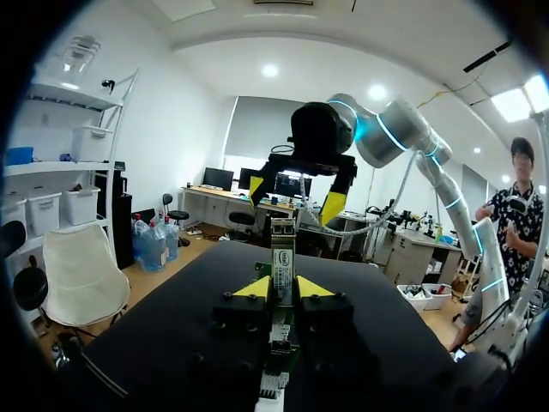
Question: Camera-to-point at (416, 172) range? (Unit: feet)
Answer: 8.7 feet

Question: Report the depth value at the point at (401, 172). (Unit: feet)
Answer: 9.0 feet

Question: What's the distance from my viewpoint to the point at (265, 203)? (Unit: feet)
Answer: 7.9 feet

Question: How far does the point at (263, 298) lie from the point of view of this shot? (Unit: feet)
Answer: 0.3 feet

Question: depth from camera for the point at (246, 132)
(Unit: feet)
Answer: 10.2 feet

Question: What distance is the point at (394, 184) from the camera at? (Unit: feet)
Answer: 9.2 feet

